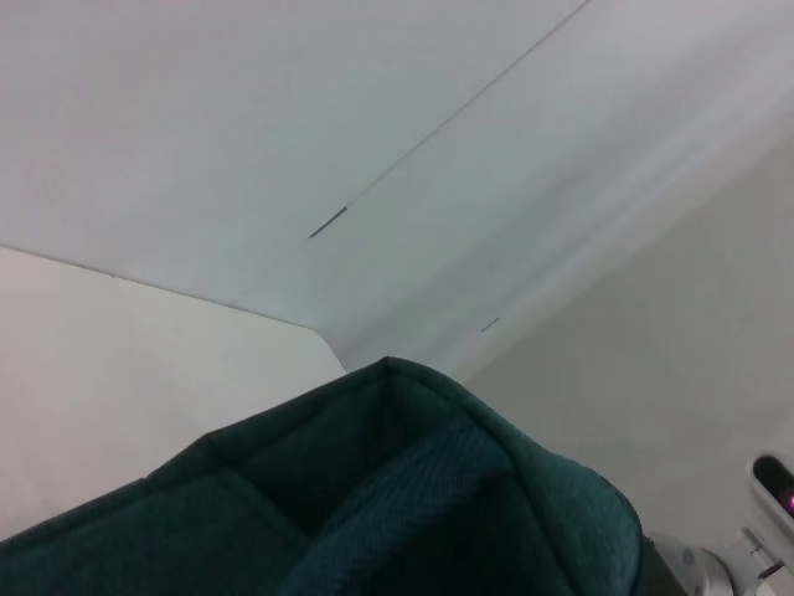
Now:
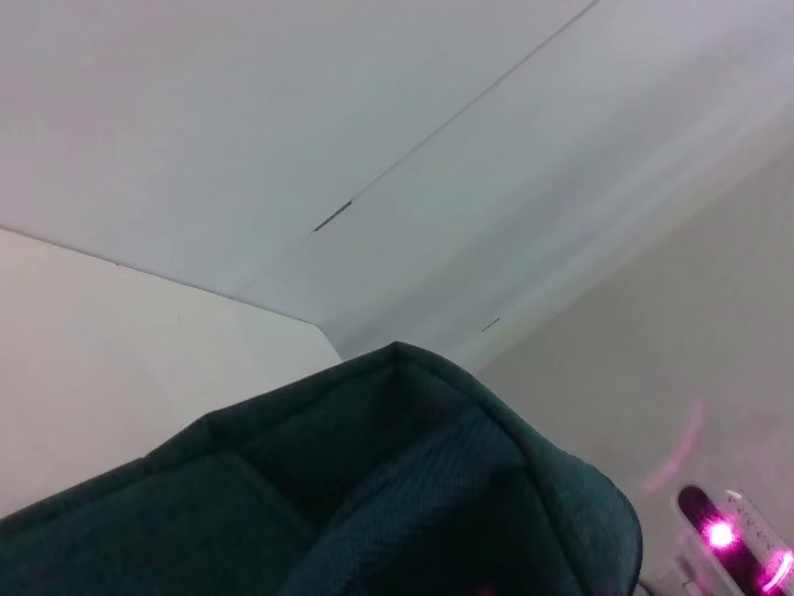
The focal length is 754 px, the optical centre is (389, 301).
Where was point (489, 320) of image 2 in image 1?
[488, 320]
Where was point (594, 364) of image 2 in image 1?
[595, 361]
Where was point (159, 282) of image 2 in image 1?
[156, 293]
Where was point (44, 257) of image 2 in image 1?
[39, 273]
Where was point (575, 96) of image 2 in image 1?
[567, 96]
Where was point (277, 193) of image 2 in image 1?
[271, 201]
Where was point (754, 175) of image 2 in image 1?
[750, 168]
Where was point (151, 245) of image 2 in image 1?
[147, 257]
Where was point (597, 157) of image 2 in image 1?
[591, 155]
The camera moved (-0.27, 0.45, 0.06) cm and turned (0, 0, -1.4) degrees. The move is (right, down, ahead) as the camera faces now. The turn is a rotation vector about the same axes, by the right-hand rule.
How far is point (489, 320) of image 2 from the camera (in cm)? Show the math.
Same point in image 1: (488, 320)
Lens distortion: small
Without the rotation = (488, 320) rotated by (0, 0, 1.4) degrees = (488, 322)
Disparity in y = 322 - 320 = 2 px, too small to triangulate
Estimated depth ~ 134.4 cm
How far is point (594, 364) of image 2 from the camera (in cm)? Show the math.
Same point in image 1: (595, 361)
Lens distortion: small
Without the rotation = (595, 361) rotated by (0, 0, 1.4) degrees = (593, 366)
Disparity in y = 366 - 364 = 2 px, too small to triangulate
Estimated depth ~ 158.9 cm
